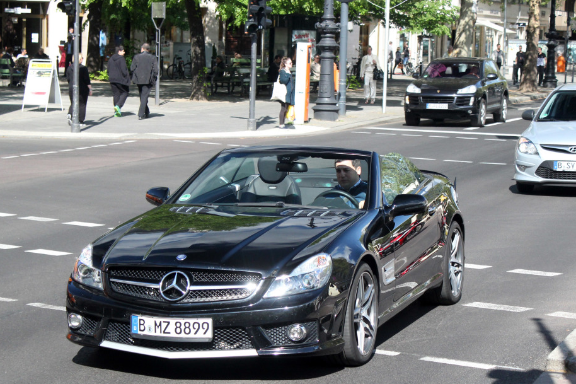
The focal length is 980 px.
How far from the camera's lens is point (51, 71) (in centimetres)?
2815

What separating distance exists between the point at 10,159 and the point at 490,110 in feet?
48.3

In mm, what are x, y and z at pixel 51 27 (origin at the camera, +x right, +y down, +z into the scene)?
(-13681, -9531, 57166)

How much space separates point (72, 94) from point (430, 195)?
56.2 ft

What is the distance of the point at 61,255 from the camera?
988 cm

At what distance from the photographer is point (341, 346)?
19.1 ft

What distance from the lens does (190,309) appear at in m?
5.55

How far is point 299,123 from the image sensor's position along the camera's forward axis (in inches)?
1075

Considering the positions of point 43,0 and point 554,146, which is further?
point 43,0

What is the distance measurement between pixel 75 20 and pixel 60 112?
6.09m

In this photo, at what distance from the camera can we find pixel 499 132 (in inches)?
1023

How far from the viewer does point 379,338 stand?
22.7ft

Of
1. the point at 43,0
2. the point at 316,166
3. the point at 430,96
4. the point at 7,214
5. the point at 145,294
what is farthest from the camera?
the point at 43,0

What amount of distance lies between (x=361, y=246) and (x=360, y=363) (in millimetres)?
732

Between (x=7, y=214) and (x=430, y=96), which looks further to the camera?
(x=430, y=96)

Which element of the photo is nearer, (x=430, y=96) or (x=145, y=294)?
(x=145, y=294)

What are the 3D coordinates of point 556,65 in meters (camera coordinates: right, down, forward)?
(18.67, -8.75, 68.55)

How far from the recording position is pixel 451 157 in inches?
778

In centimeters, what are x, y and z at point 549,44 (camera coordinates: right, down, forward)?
(1202, -678, 4542)

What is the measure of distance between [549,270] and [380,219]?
3407 millimetres

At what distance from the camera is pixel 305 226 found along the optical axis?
619 centimetres

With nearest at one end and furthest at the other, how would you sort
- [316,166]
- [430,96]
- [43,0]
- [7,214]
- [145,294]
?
[145,294] < [316,166] < [7,214] < [430,96] < [43,0]

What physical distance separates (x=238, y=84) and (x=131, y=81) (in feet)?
38.8
